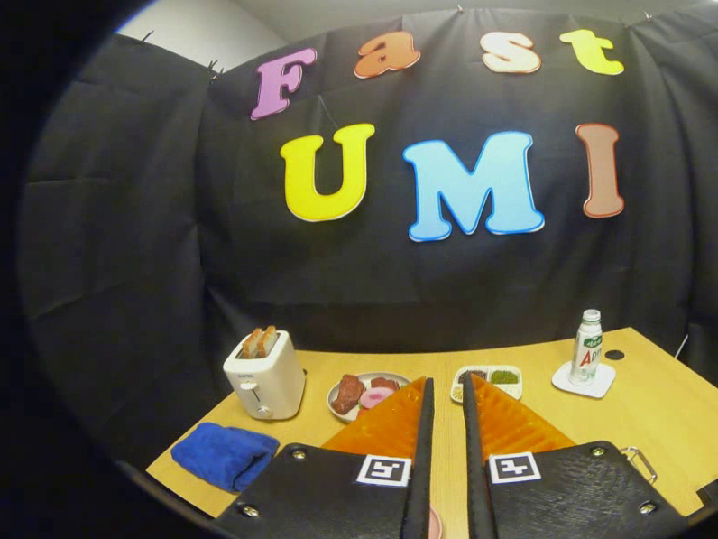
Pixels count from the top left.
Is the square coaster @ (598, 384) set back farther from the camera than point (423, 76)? no
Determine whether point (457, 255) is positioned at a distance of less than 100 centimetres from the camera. yes
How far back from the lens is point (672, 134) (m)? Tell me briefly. The z-distance from the camera to point (672, 134) is 0.462 metres.
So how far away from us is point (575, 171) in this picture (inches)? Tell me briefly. Relative to the camera, point (575, 171) sits at a depth of 25.3 inches.
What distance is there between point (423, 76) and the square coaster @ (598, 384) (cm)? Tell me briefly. Point (423, 76) and the square coaster @ (598, 384) sit about 107.8 centimetres from each other.
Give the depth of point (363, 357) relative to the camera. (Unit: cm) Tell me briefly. The distance from the camera to point (363, 357) is 86.4 centimetres.
